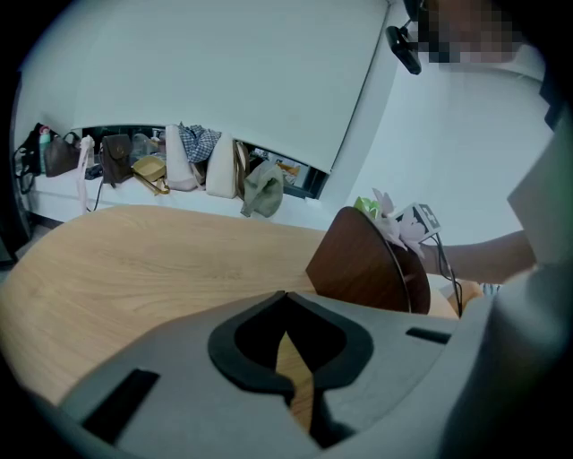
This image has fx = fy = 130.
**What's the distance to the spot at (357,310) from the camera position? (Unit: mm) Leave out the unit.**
69

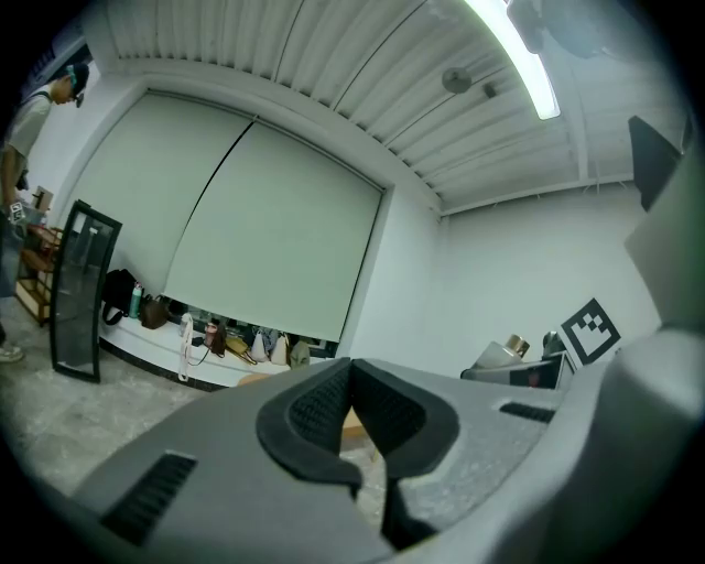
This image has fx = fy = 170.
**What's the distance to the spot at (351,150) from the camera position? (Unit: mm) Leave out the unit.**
1576

